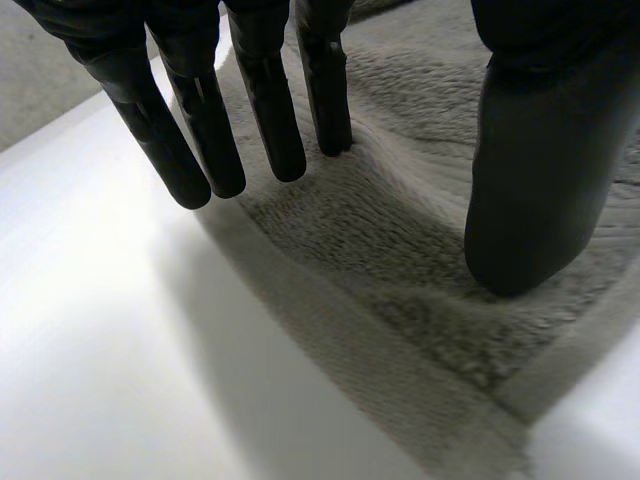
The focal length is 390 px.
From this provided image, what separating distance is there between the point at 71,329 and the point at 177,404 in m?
0.08

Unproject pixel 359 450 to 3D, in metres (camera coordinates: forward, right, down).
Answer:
(0.097, 0.010, 0.051)

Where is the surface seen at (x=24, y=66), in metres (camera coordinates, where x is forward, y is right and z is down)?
(0.557, -0.424, -0.253)

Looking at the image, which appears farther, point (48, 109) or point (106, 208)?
point (48, 109)

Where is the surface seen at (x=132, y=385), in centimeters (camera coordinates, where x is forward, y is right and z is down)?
(13.6, -6.6, 5.0)

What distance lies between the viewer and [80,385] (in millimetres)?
146

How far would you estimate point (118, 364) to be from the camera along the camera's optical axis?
146 millimetres

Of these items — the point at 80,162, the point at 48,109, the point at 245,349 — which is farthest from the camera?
the point at 48,109

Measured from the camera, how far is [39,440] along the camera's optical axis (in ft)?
0.44

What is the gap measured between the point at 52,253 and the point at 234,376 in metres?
0.18

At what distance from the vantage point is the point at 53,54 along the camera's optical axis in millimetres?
570

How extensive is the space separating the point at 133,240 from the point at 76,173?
0.571ft

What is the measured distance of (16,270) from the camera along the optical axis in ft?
0.79

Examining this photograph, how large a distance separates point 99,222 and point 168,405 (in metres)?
0.16

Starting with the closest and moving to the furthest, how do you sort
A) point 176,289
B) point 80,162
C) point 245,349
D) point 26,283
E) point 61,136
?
point 245,349 < point 176,289 < point 26,283 < point 80,162 < point 61,136

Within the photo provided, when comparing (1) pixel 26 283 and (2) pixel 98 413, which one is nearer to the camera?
(2) pixel 98 413

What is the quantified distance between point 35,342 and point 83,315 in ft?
0.08

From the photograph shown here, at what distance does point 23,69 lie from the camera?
1.829 ft

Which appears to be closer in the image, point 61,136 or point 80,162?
point 80,162

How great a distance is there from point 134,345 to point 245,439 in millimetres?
68

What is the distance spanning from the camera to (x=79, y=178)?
1.039 feet

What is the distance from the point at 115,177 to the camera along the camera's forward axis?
0.28 meters

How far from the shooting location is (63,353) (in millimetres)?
164
